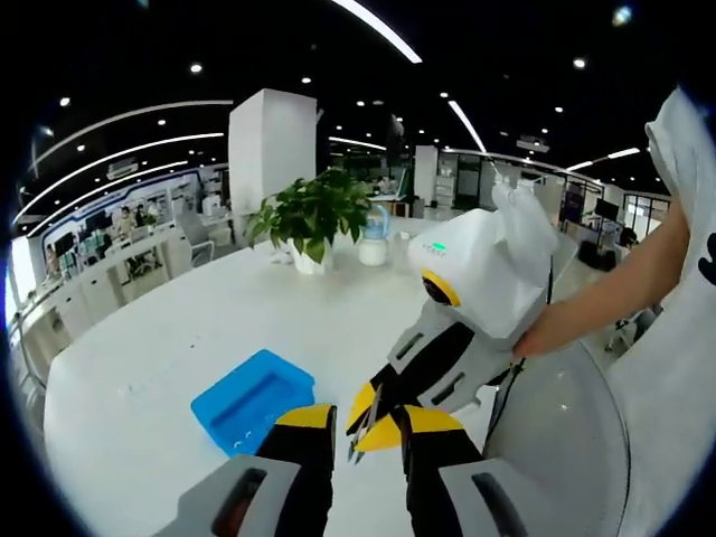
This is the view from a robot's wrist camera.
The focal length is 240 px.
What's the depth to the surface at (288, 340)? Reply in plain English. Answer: The depth of the surface at (288, 340) is 46.6 cm.
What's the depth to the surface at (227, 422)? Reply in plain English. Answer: The depth of the surface at (227, 422) is 27.2 cm.
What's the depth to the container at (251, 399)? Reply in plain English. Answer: The depth of the container at (251, 399) is 31.9 cm.
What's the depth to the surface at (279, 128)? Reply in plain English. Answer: The depth of the surface at (279, 128) is 231.0 cm.
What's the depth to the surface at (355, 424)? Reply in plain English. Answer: The depth of the surface at (355, 424) is 16.1 cm.
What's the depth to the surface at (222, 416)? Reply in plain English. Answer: The depth of the surface at (222, 416) is 27.7 cm.
